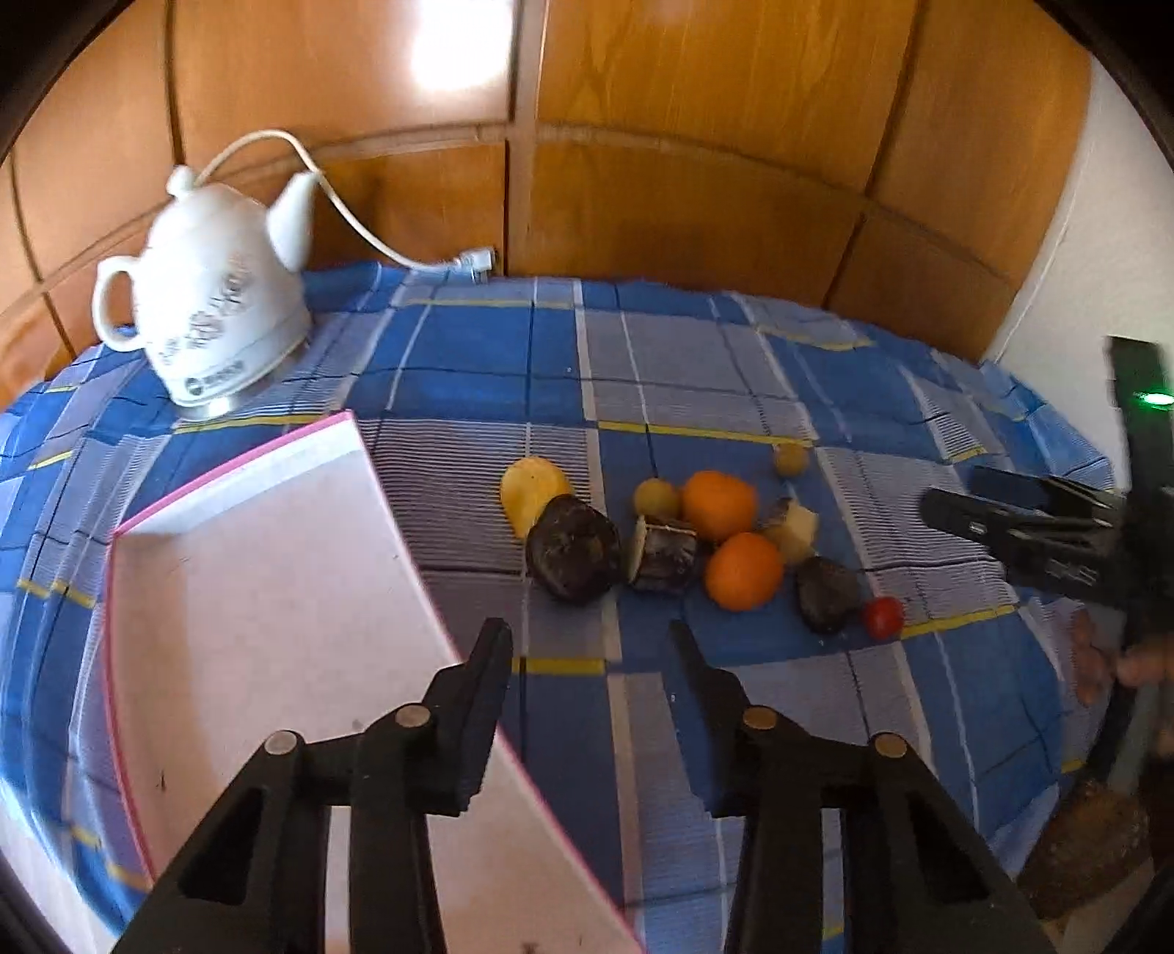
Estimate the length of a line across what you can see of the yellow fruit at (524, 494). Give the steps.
Real size ≈ 3.6 cm
Endpoints: (505, 513), (556, 466)
Size in pixels = √((556 - 505)² + (513 - 466)²) = 69 px
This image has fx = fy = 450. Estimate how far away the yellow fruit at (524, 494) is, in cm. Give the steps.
Depth = focal length · real size / size in pixels = 450 · 3.6 / 69 = 23.5 cm
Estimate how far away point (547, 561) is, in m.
0.195
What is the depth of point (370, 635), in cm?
18.5
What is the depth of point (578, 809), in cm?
15.5
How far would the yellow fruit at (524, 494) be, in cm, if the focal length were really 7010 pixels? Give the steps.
Depth = focal length · real size / size in pixels = 7010 · 3.6 / 69 = 365.7 cm
